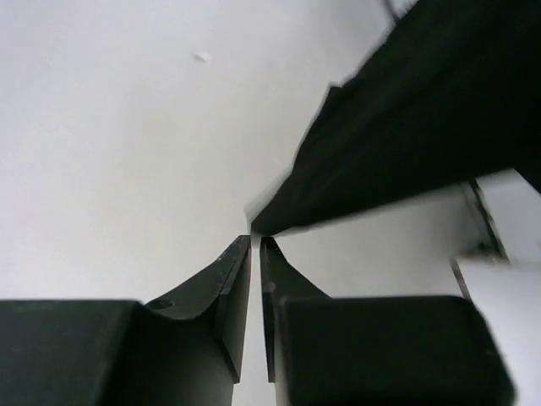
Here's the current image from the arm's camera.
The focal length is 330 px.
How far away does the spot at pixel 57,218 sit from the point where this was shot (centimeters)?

20.9

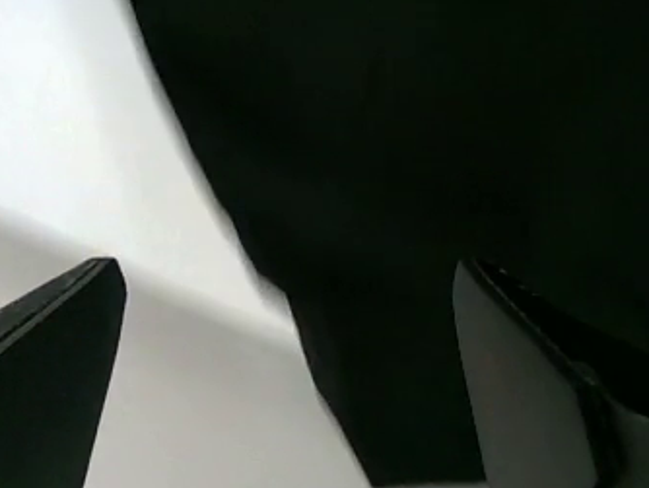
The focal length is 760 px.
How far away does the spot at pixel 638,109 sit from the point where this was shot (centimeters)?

18.9

